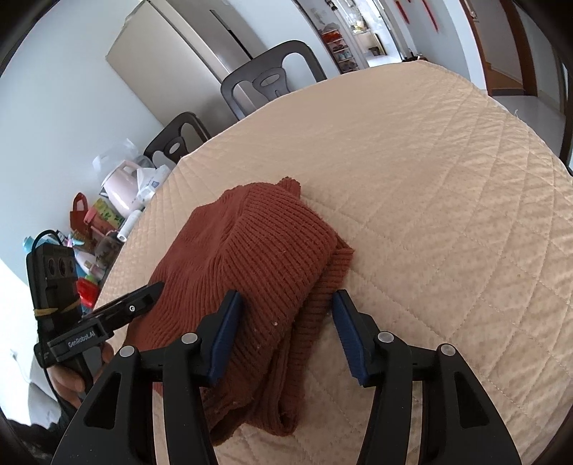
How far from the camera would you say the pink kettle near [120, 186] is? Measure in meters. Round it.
Looks like 0.65m.

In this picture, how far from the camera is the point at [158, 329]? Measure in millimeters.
Maybe 137mm.

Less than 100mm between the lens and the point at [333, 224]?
nope

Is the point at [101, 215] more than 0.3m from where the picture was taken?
yep

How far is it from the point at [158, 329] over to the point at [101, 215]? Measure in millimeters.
972mm or so.

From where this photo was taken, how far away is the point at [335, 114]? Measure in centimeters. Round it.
I'd estimate 29cm.

